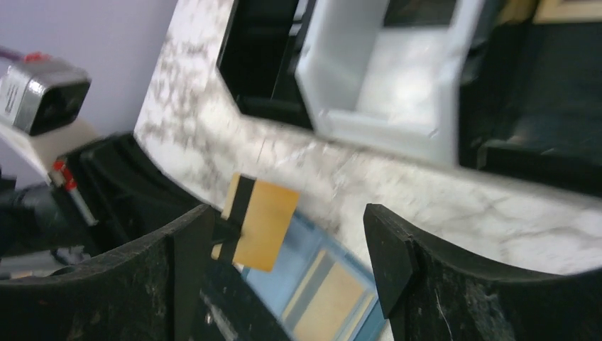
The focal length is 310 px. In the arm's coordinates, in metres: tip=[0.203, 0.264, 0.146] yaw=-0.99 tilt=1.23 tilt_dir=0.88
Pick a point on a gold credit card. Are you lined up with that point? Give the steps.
Gold credit card: at (260, 206)
Going straight down, the gripper lands at: (400, 225)
Error right in the picture ≈ -0.080 m
Error up in the picture ≈ 0.015 m
Picture right, in the arm's axes = (cos(yaw), sin(yaw)) = (cos(-0.99), sin(-0.99)) = (0.549, -0.836)
Picture up, in the arm's axes = (-sin(yaw), cos(yaw)) = (0.836, 0.549)
Move = error right × picture right + error up × picture up = -0.080 × (0.549, -0.836) + 0.015 × (0.836, 0.549) = (-0.031, 0.075) m
Target = tip + move = (0.203, 0.264) + (-0.031, 0.075) = (0.172, 0.339) m
Distance to move = √((-0.031)² + 0.075²) = 0.081 m
Lined up (within 0.02 m)? 0.081 ≥ 0.02, so no
